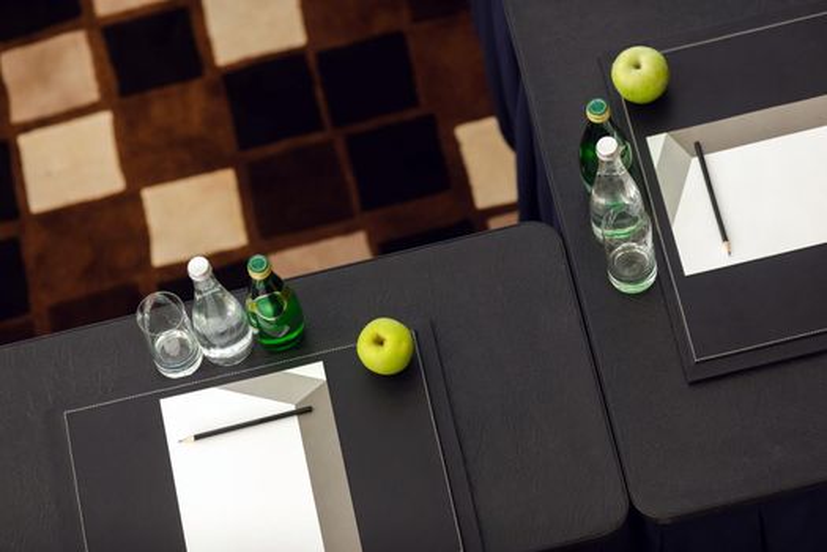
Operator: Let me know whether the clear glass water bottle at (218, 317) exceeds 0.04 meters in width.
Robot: Yes.
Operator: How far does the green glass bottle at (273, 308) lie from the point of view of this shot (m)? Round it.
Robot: 2.0 meters.
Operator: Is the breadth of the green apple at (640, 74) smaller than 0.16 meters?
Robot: Yes.
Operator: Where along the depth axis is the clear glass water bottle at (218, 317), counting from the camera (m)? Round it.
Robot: 2.0 meters.
